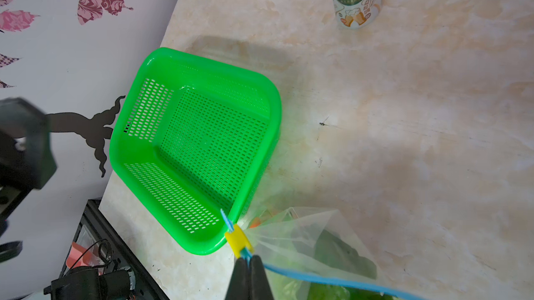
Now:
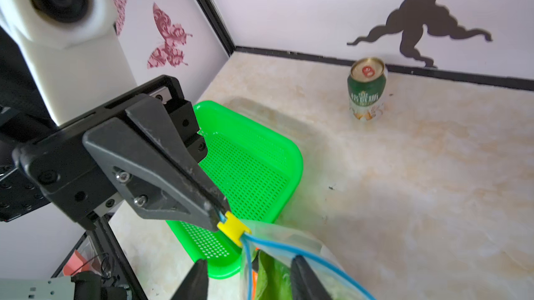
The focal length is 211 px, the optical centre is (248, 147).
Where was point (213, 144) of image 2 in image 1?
[183, 101]
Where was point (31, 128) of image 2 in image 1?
out of view
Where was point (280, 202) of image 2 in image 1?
[260, 155]
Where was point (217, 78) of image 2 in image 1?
[172, 18]
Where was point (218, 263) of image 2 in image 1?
[202, 237]
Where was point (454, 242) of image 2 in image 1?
[480, 160]
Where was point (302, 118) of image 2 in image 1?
[278, 43]
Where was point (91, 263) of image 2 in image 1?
[91, 250]
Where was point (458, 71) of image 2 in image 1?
out of view
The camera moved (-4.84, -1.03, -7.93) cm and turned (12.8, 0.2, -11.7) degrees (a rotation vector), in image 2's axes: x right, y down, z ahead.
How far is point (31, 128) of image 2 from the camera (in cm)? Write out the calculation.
Match in image 1: out of view, so can't triangulate
Depth by eye ~ 17.3 cm
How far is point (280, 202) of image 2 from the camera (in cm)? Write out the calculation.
Match in image 1: (260, 155)
Lens distortion: small
Without the rotation = (260, 155) rotated by (-12.8, -0.2, 11.7) degrees = (253, 205)
Parallax in x = 253 - 280 = -27 px
Pixels from centre = 253 - 248 = 5 px
Depth = (focal length * move right - pixels from centre * move ahead) / parallax = (211 * (-4.84) - 5 * (-7.93)) / (-27) = (-1021.24 - (-39.65)) / (-27) = -981.59 / (-27) = 36.4 cm
